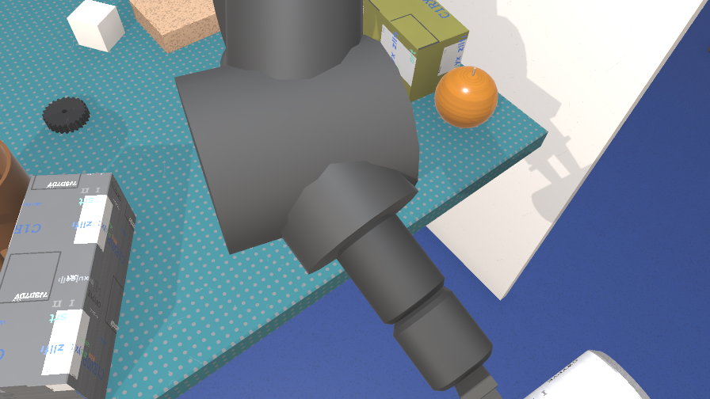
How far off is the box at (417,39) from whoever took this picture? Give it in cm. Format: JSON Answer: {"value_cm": 56.1}
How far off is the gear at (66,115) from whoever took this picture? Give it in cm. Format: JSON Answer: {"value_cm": 56.4}
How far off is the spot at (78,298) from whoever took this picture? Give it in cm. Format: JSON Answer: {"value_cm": 38.3}
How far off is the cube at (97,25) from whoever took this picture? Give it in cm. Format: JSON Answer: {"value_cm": 60.8}
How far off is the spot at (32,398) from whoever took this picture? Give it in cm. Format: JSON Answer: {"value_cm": 36.8}
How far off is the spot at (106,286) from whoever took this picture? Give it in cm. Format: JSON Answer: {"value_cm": 42.5}
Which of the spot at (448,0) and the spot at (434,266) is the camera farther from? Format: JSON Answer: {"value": "spot at (448,0)"}
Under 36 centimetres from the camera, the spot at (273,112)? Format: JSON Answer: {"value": true}
